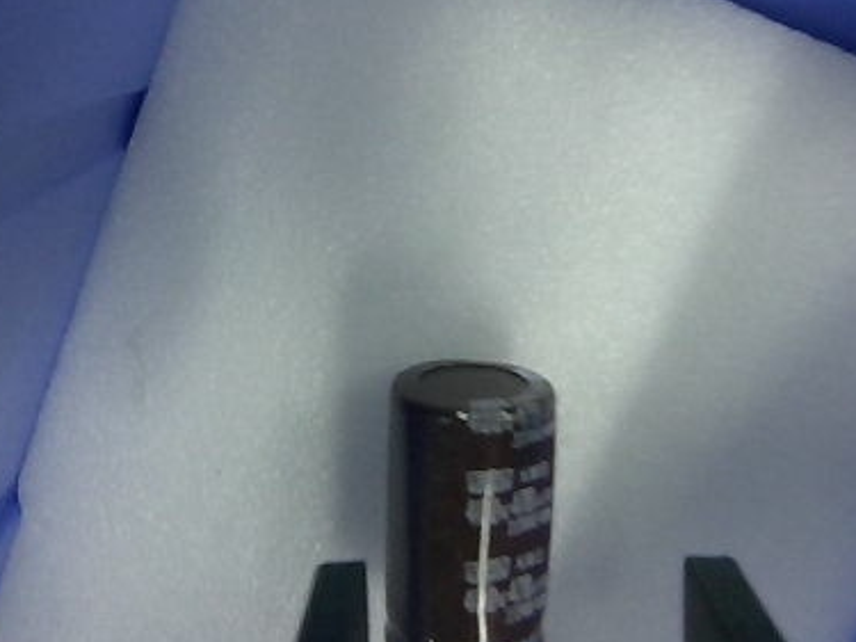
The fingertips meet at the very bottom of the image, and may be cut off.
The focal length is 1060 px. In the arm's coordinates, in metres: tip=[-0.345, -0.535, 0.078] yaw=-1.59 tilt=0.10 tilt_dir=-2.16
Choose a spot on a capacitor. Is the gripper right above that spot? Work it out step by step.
Capacitor: at (473, 423)
Going straight down, the gripper lands at: (504, 548)
Offset right in the image ~ -0.005 m
Offset up in the image ~ 0.023 m
Image right, in the arm's axes = (cos(yaw), sin(yaw)) = (cos(-1.59), sin(-1.59)) = (-0.019, -1.000)
Image up, in the arm's axes = (-sin(yaw), cos(yaw)) = (1.000, -0.019)
Move = offset right * image right + offset up * image up = -0.005 * (-0.019, -1.000) + 0.023 * (1.000, -0.019) = (0.023, 0.005) m
Goal = tip + move = (-0.345, -0.535) + (0.023, 0.005) = (-0.322, -0.530) m
Distance to move = sqrt(0.023**2 + 0.005**2) = 0.024 m
Lined up (within 0.02 m)? 0.024 >= 0.02, so no
